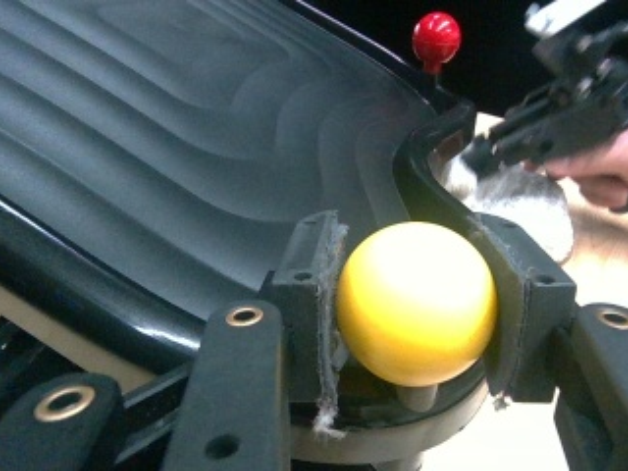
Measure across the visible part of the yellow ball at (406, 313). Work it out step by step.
Real size ≈ 3.5 cm
Opposite edges: (359, 361), (472, 247)
Apparent size = √((472 - 359)² + (361 - 247)²) = 161 px
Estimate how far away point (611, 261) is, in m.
0.323
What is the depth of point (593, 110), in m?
0.270
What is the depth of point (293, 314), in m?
0.078
